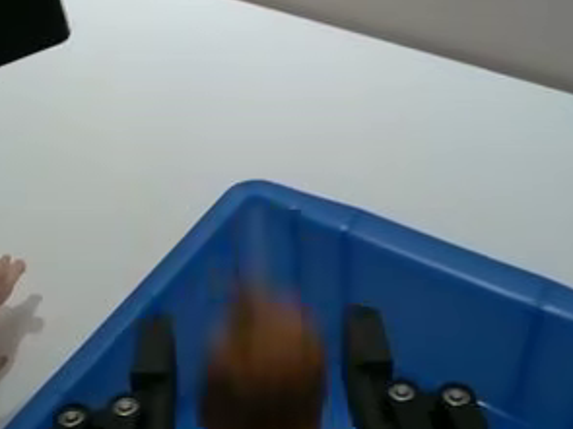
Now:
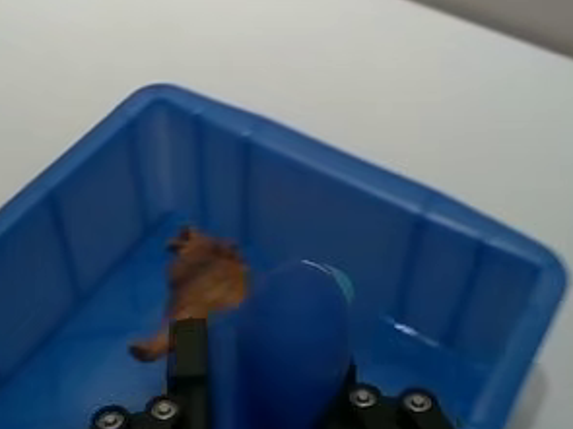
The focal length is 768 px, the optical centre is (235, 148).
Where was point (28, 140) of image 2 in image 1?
[115, 239]
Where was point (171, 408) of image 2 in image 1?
on the gripper
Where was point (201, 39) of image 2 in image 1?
[278, 125]
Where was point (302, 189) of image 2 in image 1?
[407, 284]
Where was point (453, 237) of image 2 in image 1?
out of view
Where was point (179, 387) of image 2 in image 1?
on the gripper
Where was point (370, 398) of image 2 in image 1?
on the gripper
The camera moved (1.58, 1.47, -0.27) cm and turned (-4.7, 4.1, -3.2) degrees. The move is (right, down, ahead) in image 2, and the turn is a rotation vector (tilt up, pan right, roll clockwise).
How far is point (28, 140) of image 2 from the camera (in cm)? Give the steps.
Same point in image 1: (115, 239)
Lens distortion: small
Without the rotation = (115, 239) rotated by (4.7, -4.1, 3.2) degrees = (56, 168)
Shift in x = 56 − 28 = 28 px
Pixels from centre = 56 − 235 = -179 px
Depth = (focal length × move right − pixels from centre × move ahead) ÷ shift = (768 × 1.58 − (-179) × (-0.27)) ÷ 28 = (1213.44 − 48.33) ÷ 28 = 1165.11 ÷ 28 = 41.6 cm
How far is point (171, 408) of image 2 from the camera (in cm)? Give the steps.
Same point in image 1: it moves with the camera, so can't triangulate
Depth ≈ 14.9 cm
